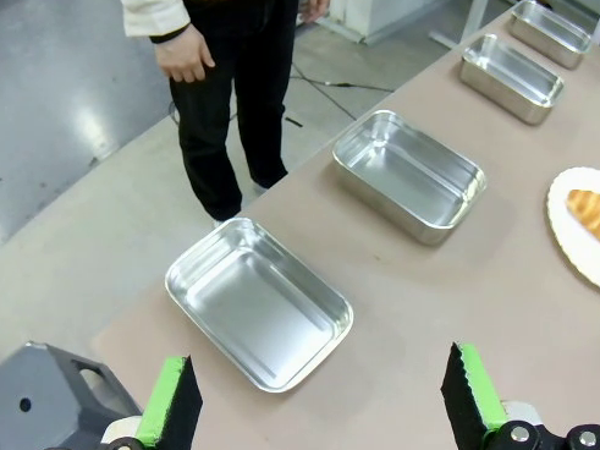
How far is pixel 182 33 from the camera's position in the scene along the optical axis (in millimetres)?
752

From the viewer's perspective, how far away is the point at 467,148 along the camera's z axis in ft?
2.11

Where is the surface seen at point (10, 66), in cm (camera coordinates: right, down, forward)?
(-179.1, -101.1, 223.0)

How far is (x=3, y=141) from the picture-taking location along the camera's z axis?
188.9 cm

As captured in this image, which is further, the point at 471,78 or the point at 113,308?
the point at 113,308

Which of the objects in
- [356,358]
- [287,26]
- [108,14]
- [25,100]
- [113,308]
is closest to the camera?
[356,358]

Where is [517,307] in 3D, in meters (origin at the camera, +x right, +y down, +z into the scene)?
(0.274, 0.101, 0.506)

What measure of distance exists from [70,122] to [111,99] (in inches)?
9.36

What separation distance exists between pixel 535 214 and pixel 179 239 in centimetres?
129.7

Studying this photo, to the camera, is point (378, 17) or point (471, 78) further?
point (378, 17)

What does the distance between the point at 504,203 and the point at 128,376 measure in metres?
0.54

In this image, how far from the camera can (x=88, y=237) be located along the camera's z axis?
63.29 inches

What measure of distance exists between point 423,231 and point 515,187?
20.2cm

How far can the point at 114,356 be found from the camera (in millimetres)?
459

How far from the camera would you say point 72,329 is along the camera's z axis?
4.624 feet

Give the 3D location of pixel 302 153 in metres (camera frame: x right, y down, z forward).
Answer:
(0.011, -0.295, 1.816)

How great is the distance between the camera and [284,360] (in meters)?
0.47

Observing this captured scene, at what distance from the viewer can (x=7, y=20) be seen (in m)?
2.56

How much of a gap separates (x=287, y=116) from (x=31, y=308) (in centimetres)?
133.4

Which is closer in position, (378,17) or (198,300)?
(198,300)

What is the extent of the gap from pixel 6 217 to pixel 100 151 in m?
0.52

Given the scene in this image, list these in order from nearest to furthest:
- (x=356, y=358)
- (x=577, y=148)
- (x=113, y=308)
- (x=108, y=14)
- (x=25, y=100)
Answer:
(x=356, y=358) → (x=577, y=148) → (x=113, y=308) → (x=25, y=100) → (x=108, y=14)

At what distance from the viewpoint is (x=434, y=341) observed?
1.586 feet
